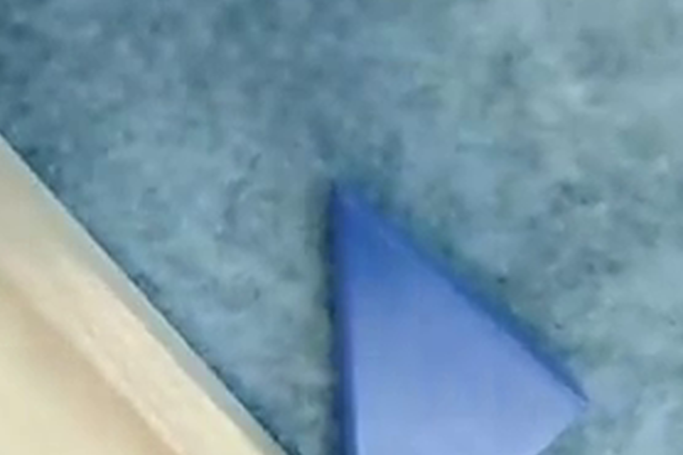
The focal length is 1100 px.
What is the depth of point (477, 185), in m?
0.152
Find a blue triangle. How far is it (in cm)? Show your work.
Pixel: (453, 394)
Opposite edges: (341, 403), (579, 390)
Span in the image = √((579 - 341)² + (403 - 390)²) = 238 px
Physical span ≈ 3.3 cm
Distance = focal length · physical span / span in the image = 1100 · 3.3 / 238 = 15.3 cm
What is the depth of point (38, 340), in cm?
15.7
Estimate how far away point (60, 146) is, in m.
0.151
